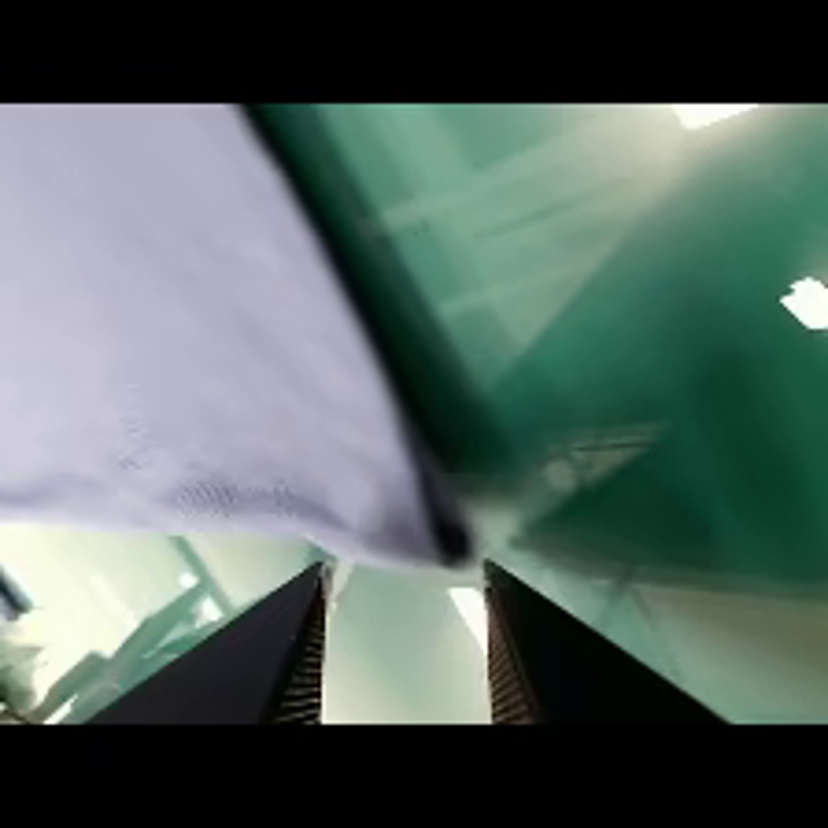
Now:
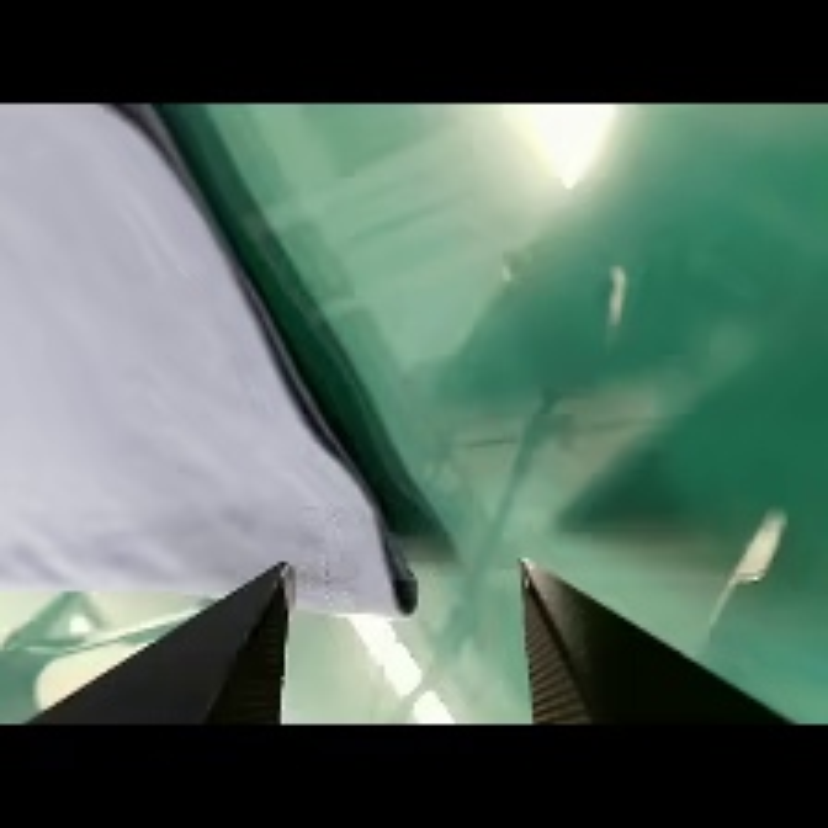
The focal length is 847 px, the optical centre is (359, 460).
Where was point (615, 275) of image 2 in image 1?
moved
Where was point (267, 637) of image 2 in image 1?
on the gripper
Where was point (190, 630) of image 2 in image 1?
on the gripper
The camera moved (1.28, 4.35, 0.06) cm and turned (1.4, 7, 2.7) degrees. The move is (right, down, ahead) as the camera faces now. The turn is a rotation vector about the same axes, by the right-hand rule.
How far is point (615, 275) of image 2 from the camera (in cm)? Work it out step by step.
Match in image 1: it moved, so can't triangulate
Estimated depth: about 12.7 cm
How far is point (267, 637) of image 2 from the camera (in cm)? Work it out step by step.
Match in image 1: it moves with the camera, so can't triangulate
Estimated depth: about 14.4 cm
